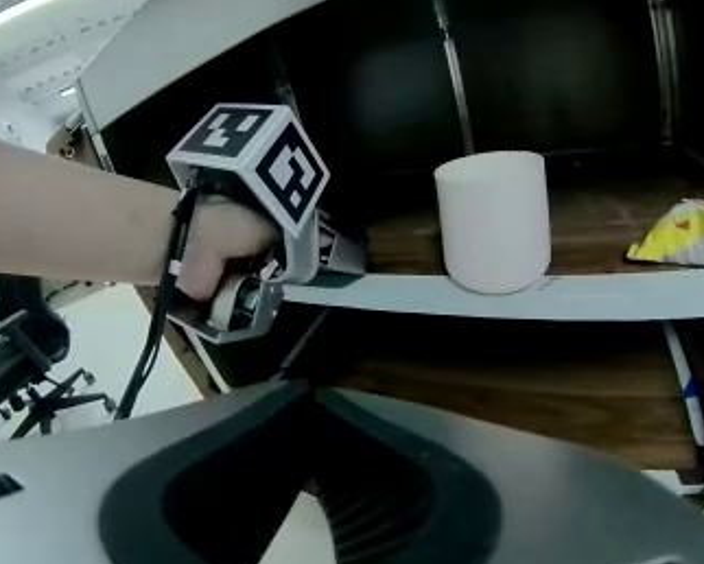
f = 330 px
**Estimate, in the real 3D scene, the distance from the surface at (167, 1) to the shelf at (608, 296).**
roughly 41 centimetres

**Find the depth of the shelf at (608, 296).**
roughly 22 centimetres

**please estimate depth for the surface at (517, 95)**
roughly 48 centimetres

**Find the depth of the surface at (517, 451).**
roughly 8 centimetres

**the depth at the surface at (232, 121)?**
roughly 19 centimetres

